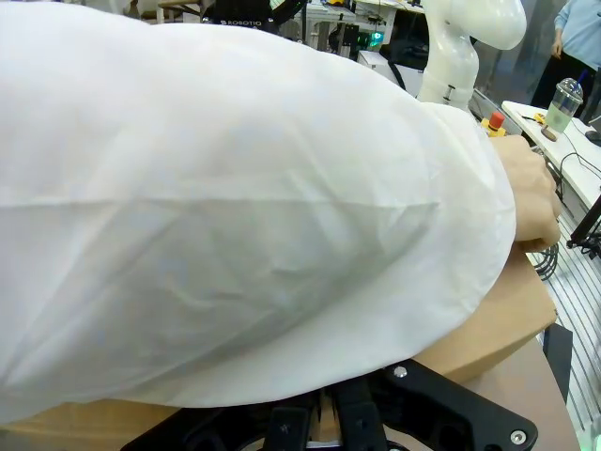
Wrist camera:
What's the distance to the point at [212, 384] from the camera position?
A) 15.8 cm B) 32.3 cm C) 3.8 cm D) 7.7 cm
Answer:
D) 7.7 cm
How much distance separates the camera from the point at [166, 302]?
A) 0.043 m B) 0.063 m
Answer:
B) 0.063 m
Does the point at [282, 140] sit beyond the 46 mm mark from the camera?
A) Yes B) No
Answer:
A) Yes
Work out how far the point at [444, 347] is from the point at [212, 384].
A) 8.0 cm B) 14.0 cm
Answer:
B) 14.0 cm
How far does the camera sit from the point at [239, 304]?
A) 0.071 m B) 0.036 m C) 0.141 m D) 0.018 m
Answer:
A) 0.071 m
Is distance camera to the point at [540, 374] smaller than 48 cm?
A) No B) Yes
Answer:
B) Yes
